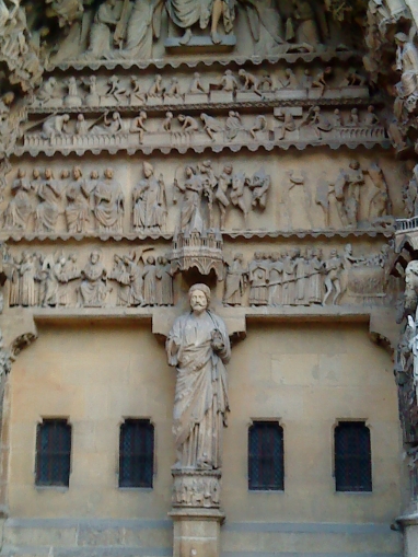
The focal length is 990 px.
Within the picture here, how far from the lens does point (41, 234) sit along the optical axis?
460 inches

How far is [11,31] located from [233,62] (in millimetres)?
2713

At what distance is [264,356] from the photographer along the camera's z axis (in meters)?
11.5

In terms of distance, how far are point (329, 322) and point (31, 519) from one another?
161 inches

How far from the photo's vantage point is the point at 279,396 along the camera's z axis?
37.2ft

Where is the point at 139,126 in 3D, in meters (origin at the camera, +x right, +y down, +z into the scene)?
(-0.84, -1.84, 12.05)

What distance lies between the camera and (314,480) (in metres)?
11.1

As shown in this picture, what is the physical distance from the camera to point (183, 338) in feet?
35.3

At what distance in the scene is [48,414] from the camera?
1147cm

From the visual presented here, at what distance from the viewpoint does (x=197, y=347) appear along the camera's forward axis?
10709 mm

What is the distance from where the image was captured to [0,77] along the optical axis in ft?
37.3

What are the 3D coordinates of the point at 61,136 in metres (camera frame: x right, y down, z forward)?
(-1.79, -1.73, 12.05)

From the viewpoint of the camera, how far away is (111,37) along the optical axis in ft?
41.3

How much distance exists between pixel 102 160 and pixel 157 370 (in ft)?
8.69

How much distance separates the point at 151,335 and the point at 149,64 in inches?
132

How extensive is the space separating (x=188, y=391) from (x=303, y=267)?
2.05 meters

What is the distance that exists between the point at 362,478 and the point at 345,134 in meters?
3.98

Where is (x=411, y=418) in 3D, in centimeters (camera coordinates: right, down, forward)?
(201, 139, 987)
